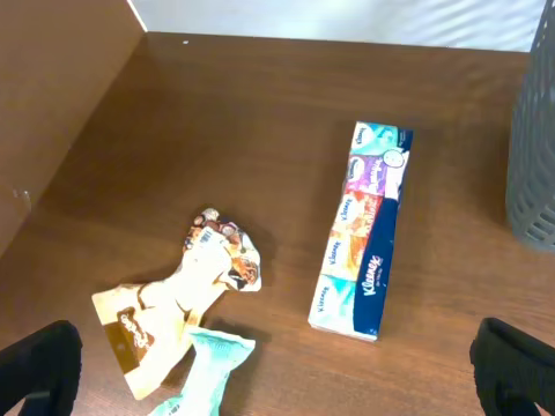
Operator: Depth of the spot at pixel x=286, y=53 from the viewer? Tell me briefly.
Robot: Somewhere near 26.5 inches.
Operator: Depth to the pale teal packet near x=209, y=370, please. Tell me briefly.
Robot: Maybe 16.6 inches.
Operator: Say the depth of the tissue pack near x=365, y=231. Tell me briefly.
Robot: Looks like 16.7 inches.
Operator: For this image, determine the depth of the spot at pixel x=553, y=173. Tell me briefly.
Robot: 11.6 inches.
